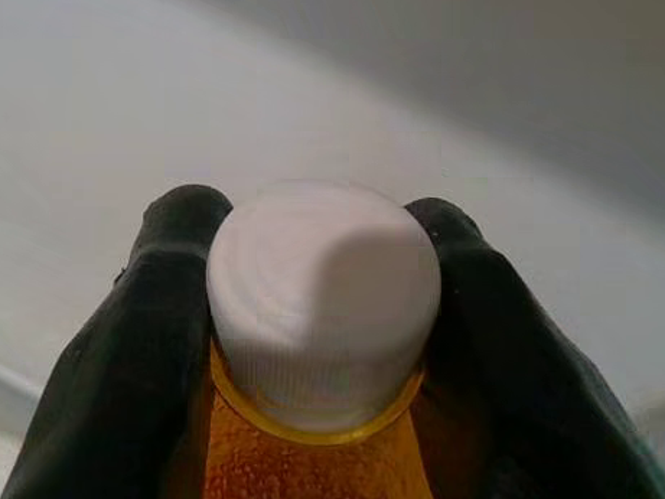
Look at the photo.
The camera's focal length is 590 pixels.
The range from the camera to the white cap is 7 centimeters.
